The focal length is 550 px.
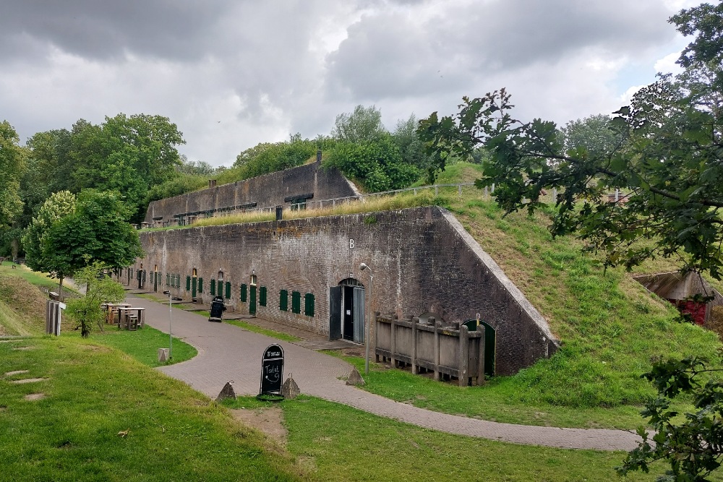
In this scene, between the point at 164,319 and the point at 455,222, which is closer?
the point at 455,222

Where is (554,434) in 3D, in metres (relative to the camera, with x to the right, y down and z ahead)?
(3.12, 3.14, 8.91)

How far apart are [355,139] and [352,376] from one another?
23526 millimetres

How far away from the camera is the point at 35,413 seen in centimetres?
692

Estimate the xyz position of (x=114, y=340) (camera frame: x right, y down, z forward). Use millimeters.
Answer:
(-8098, 3272, 18062)

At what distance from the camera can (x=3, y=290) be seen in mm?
22922

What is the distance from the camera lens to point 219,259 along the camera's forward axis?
30266mm

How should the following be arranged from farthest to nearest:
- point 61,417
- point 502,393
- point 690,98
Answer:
point 502,393, point 61,417, point 690,98

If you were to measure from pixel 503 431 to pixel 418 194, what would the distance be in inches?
376

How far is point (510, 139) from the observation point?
4.36m

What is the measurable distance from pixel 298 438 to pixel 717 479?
5.64 meters

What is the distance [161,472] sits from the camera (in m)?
5.64

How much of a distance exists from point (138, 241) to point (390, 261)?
50.1 ft

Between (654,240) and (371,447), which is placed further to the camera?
(654,240)

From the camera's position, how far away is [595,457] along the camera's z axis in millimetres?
7844

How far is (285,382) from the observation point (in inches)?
438

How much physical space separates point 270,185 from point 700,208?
32.9m

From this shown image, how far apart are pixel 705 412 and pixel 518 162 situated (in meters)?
2.14

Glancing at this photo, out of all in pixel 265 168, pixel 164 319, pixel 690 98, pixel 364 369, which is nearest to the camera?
pixel 690 98

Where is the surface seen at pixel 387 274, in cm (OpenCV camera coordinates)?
(81, 108, 1742)

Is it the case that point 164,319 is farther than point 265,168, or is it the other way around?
point 265,168

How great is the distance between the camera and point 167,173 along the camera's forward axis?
212 feet

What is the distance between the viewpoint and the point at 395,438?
846 cm
